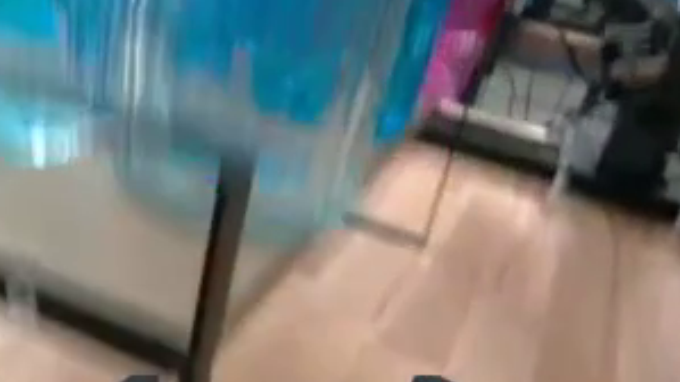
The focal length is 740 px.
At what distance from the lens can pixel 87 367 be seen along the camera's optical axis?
323mm

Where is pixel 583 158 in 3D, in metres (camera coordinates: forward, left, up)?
(0.719, -0.217, 0.027)

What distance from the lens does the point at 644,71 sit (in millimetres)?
585

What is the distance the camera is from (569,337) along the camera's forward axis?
452 mm

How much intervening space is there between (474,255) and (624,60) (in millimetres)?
190

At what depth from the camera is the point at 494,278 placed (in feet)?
1.646

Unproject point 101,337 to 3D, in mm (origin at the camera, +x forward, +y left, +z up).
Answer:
(129, 44, -27)

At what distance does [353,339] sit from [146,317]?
0.277 m

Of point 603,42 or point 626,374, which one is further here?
point 603,42

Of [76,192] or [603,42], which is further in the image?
[603,42]

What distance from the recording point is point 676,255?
610 millimetres

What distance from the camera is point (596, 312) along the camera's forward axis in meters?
0.492

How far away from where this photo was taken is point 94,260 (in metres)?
0.136

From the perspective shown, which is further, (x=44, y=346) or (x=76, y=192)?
(x=44, y=346)

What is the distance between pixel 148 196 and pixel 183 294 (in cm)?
3.6

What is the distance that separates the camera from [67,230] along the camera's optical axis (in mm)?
143
